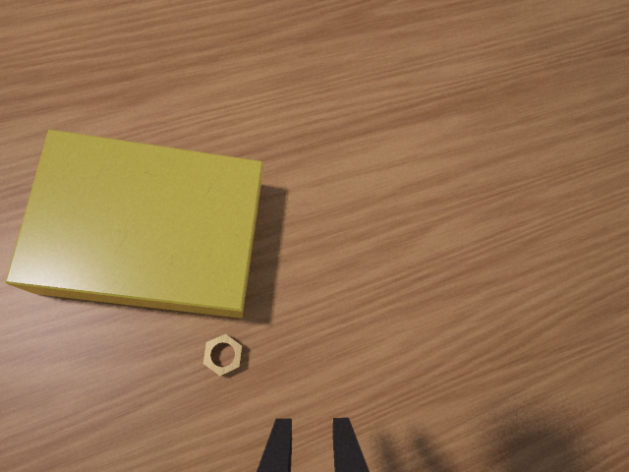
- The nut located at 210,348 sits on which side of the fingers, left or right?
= left
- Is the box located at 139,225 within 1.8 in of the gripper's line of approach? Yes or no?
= No.
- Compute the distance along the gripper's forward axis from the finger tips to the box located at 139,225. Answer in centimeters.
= 9.4
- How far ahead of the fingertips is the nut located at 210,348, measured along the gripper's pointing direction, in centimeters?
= 9.0
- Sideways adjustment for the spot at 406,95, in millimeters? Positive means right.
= 55
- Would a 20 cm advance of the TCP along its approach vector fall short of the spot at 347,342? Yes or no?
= No.
